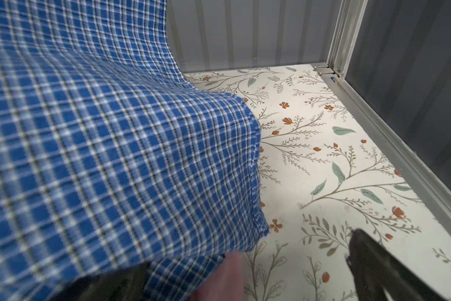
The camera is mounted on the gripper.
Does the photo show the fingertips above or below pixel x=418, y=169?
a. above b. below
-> b
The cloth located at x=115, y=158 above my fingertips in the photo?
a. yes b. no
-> a
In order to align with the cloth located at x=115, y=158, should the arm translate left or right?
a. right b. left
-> b
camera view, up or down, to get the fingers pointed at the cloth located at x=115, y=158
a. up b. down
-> a
